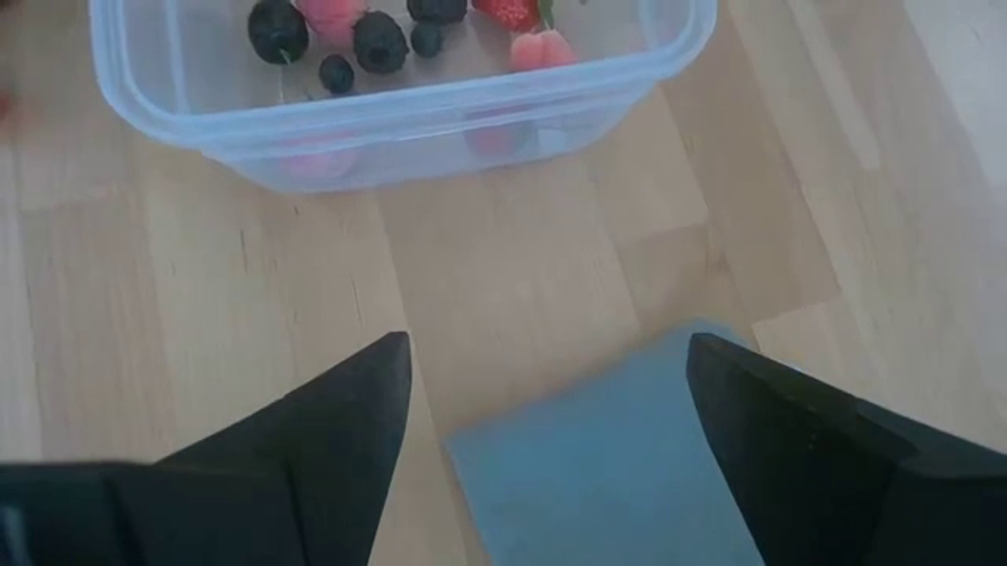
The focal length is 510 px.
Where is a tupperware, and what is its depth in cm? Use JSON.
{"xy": [395, 110], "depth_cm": 14.1}
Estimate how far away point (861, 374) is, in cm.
21.4
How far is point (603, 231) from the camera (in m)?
0.219
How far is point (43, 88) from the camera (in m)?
0.214
